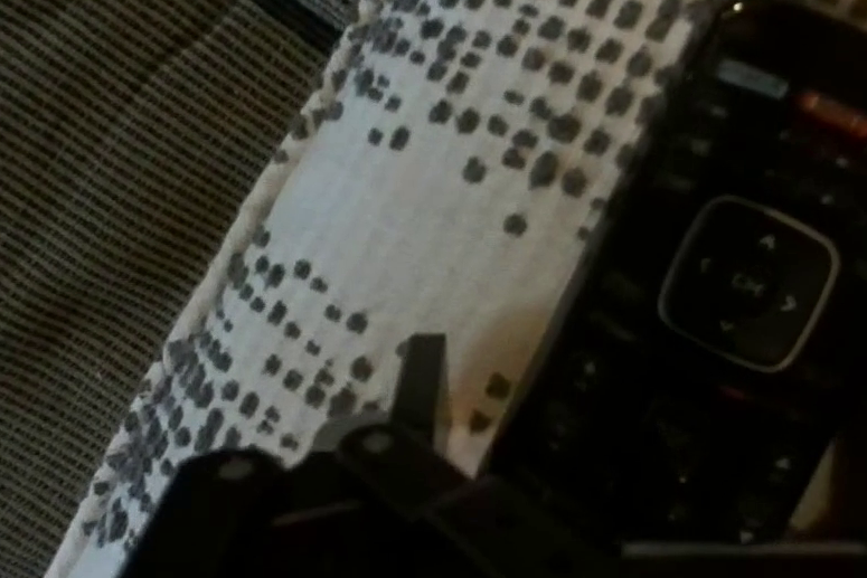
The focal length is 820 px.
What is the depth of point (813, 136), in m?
0.14
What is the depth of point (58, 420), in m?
0.34
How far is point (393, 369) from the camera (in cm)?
16.5
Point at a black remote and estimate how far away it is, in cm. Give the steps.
Location: (781, 201)
Opposite edges: (618, 540), (864, 32)
Size in the image = sqrt((864 - 618)^2 + (540 - 32)^2) = 564 px
Real size: about 9.9 cm
Depth = focal length * real size / size in the image = 820 * 9.9 / 564 = 14.4 cm
